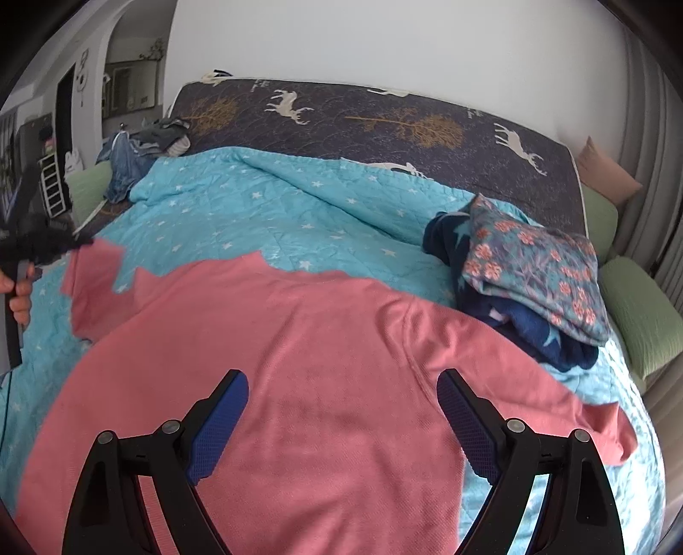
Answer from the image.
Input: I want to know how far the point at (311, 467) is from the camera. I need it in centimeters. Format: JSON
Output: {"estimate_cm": 15.3}
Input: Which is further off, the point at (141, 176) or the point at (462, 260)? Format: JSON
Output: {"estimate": "point at (141, 176)"}
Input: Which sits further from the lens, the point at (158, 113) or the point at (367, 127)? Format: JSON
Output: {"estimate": "point at (158, 113)"}
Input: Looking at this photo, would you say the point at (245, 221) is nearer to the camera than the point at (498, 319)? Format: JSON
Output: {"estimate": false}
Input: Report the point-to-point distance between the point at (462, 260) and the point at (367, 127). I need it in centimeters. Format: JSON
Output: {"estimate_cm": 77.3}
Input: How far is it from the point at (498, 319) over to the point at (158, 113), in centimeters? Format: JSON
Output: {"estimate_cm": 373.7}
